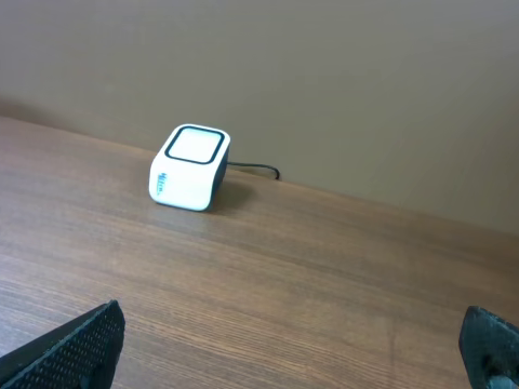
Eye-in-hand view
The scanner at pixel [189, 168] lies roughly 416mm from the fingertips.
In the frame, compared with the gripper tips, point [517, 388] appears lower.
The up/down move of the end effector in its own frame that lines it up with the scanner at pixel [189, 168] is 97mm down.
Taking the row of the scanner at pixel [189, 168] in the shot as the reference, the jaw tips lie below it.
